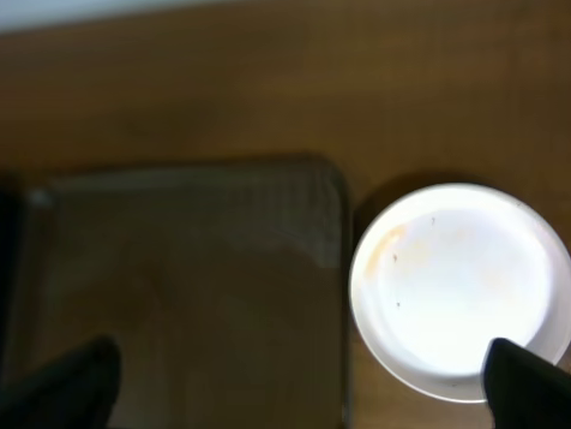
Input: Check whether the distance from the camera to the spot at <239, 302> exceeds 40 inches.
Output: No.
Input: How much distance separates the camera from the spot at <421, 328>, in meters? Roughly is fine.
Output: Around 0.36 meters.
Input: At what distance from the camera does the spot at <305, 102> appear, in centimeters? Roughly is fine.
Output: Looks like 44 centimeters.
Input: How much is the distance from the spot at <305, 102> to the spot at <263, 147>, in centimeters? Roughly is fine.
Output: Looks like 7 centimeters.
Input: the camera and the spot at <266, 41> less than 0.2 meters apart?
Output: No.
